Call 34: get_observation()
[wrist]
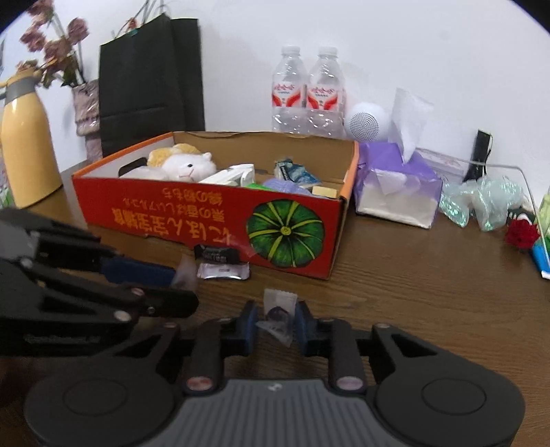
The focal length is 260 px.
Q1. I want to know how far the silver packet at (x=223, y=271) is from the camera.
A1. 20.1 cm

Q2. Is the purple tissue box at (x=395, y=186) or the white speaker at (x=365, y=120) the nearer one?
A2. The purple tissue box

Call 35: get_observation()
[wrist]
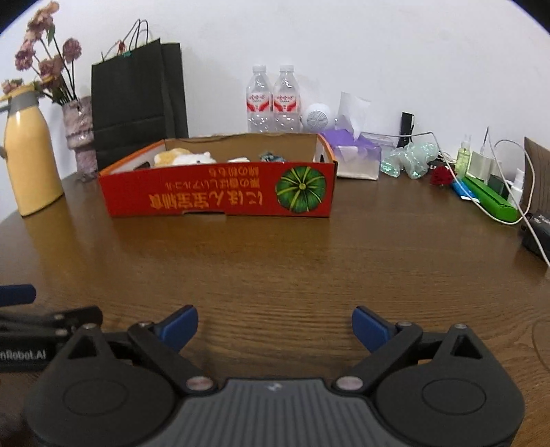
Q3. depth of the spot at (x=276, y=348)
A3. 16.0 cm

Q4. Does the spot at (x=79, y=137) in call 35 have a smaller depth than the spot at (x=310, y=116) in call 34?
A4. No

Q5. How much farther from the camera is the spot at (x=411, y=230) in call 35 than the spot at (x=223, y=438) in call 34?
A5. 24.9 cm

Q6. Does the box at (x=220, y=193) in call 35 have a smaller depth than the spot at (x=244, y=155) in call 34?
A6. Yes

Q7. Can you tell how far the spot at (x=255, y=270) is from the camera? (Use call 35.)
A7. 22.7 cm

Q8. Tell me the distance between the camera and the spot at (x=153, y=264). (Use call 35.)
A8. 23.3 cm

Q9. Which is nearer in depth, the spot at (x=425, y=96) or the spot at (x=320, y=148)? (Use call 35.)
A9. The spot at (x=320, y=148)

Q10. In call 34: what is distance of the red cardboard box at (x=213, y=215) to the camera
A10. 19.3 cm

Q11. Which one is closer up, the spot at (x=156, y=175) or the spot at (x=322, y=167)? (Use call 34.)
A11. The spot at (x=156, y=175)

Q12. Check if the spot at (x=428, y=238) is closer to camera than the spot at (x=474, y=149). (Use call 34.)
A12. Yes

